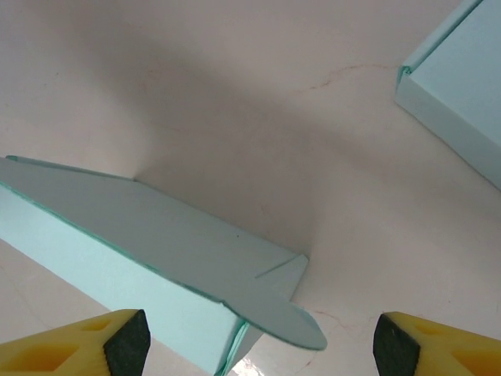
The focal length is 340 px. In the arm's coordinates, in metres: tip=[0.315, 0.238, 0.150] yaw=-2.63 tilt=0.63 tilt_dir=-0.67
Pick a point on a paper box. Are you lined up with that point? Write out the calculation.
Paper box: at (213, 285)
Where the gripper would land, going straight down: (266, 321)
Gap right in the image: about -0.018 m
Gap up in the image: about 0.010 m
Image right, in the arm's axes = (cos(yaw), sin(yaw)) = (cos(-2.63), sin(-2.63)) = (-0.872, -0.490)
Image up, in the arm's axes = (-sin(yaw), cos(yaw)) = (0.490, -0.872)
Move = gap right * image right + gap up * image up = -0.018 * (-0.872, -0.490) + 0.010 * (0.490, -0.872) = (0.021, 0.000) m
Target = tip + move = (0.315, 0.238) + (0.021, 0.000) = (0.336, 0.238) m
Length of the move = sqrt(0.021^2 + 0.000^2) = 0.021 m
Lined up (within 0.02 m)? 0.021 >= 0.02, so no
